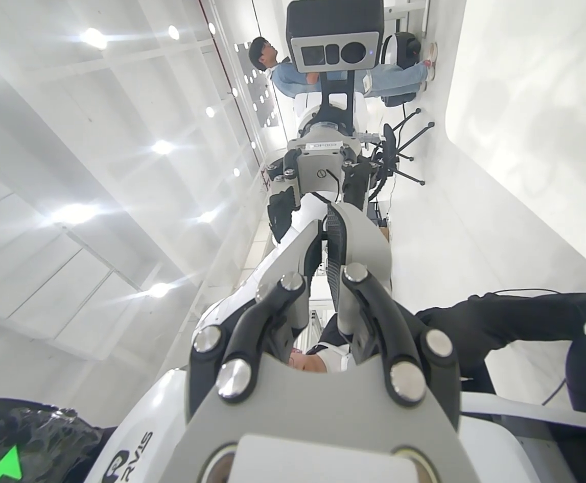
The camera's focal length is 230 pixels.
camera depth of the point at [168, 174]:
4.3m
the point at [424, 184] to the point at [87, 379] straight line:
4.7m
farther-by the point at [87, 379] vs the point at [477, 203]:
2.0m
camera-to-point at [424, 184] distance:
2.3m
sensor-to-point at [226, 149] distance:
5.4m
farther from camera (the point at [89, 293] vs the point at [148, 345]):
the point at [148, 345]
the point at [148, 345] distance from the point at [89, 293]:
1.2m
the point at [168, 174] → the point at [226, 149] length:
1.6m
